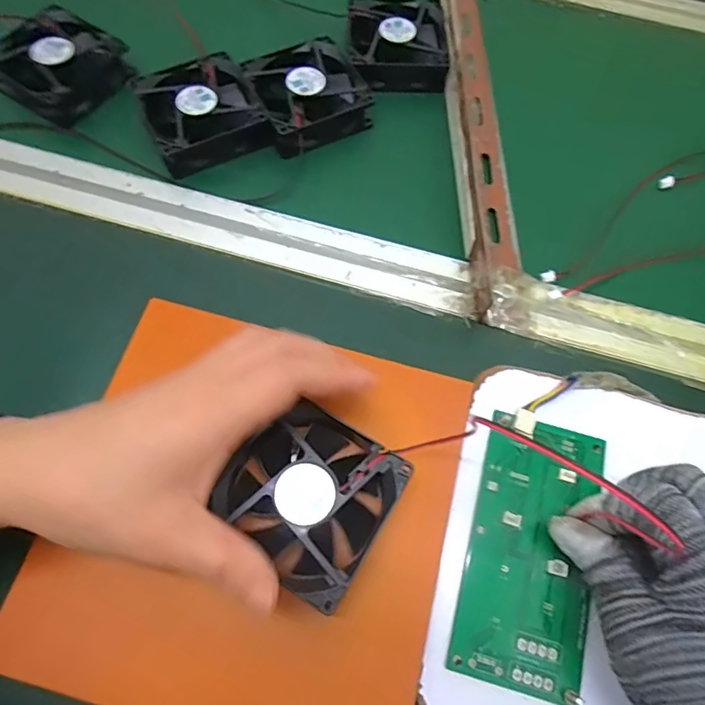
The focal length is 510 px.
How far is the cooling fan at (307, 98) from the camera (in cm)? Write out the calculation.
Opposite edges: (271, 122), (368, 86)
True span ≈ 8.0 cm
Span in the image = √((368 − 271)² + (122 − 86)²) = 103 px
Distance = focal length × true span ÷ span in the image = 510 × 8.0 ÷ 103 = 39.6 cm
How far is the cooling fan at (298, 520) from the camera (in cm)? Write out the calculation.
Opposite edges: (372, 439), (282, 586)
True span ≈ 8.8 cm
Span in the image = √((372 − 282)² + (586 − 439)²) = 172 px
Distance = focal length × true span ÷ span in the image = 510 × 8.8 ÷ 172 = 26.1 cm
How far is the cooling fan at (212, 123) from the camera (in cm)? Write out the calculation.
Opposite edges: (149, 131), (254, 92)
True span ≈ 8.5 cm
Span in the image = √((254 − 149)² + (131 − 92)²) = 112 px
Distance = focal length × true span ÷ span in the image = 510 × 8.5 ÷ 112 = 38.7 cm
